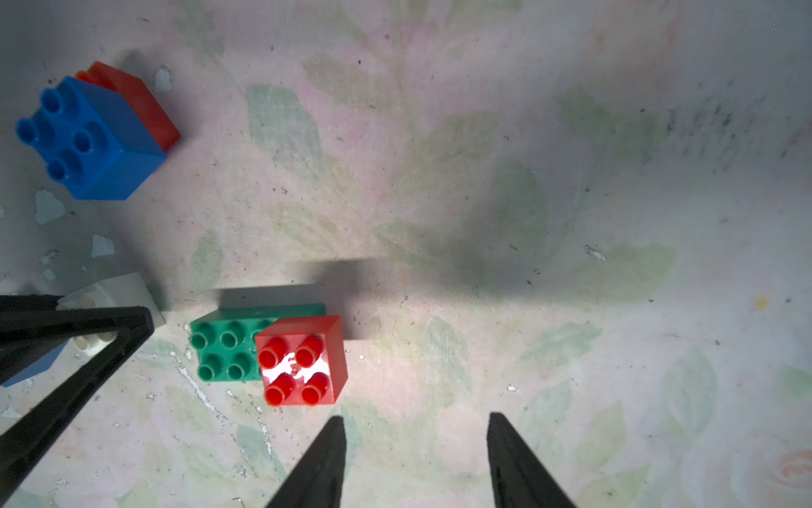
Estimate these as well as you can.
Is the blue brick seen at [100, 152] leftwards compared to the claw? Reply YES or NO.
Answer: YES
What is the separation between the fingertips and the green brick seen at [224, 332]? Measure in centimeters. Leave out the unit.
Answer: 10.3
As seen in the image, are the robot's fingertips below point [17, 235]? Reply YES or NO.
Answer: YES
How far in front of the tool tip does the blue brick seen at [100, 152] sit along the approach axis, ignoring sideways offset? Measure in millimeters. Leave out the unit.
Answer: 54
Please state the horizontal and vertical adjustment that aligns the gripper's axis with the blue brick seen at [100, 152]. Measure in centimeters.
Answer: left by 12.2, up by 7.4
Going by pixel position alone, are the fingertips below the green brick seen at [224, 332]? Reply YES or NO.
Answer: YES
